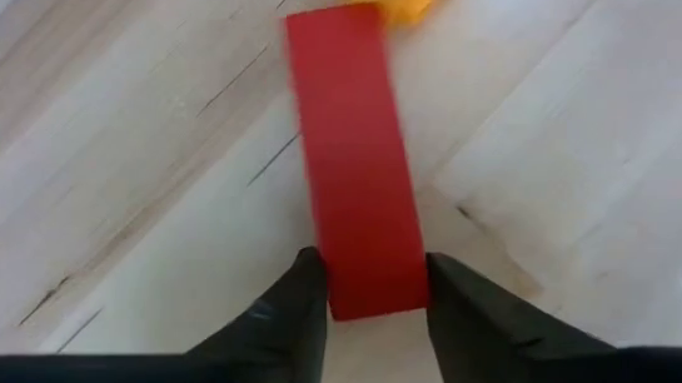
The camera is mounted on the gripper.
depth from camera for the long red bar block at (357, 167)
(in inches) Round it.
Answer: approx. 4 in
depth of the spot at pixel (314, 41)
(in inches) Round it.
Answer: approx. 4 in
depth of the spot at pixel (675, 245)
(in inches) Round it.
Answer: approx. 4 in
